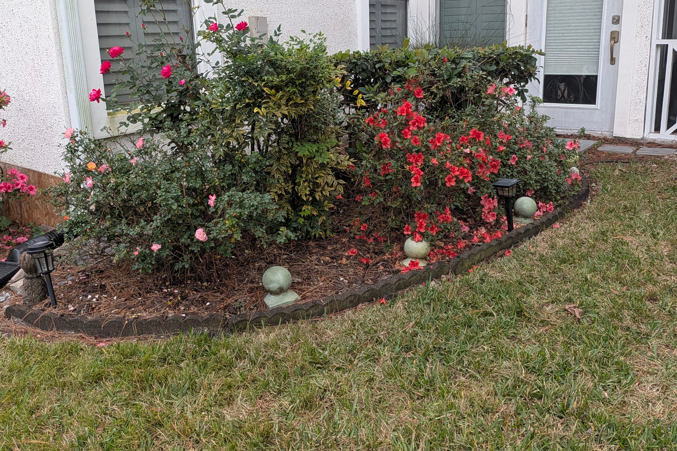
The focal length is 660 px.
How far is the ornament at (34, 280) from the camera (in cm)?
324.6
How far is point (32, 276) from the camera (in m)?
3.19
